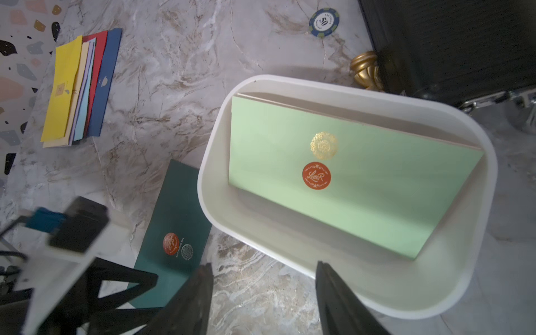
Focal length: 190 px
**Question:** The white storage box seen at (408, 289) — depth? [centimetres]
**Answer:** ~16.0 centimetres.

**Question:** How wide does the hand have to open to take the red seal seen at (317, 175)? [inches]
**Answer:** ~1.2 inches.

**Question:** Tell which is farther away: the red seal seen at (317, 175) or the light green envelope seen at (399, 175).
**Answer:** The red seal.

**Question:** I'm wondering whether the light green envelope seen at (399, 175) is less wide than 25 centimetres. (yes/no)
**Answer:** Yes.

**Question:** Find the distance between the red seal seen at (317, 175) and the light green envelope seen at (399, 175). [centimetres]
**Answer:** ~7.1 centimetres.

